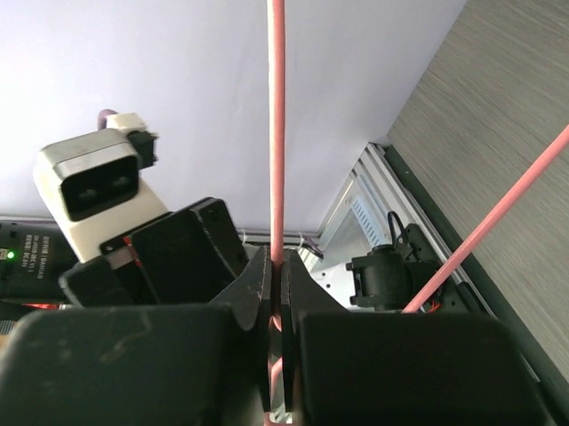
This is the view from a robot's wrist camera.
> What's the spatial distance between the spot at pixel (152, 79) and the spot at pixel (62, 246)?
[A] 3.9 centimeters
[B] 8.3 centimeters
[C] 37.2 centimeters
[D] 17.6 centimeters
C
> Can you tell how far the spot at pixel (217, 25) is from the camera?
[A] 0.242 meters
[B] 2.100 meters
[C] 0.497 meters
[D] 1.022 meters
C
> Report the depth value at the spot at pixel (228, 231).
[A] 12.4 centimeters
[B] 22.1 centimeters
B
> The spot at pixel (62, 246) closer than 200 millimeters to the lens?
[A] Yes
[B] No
B
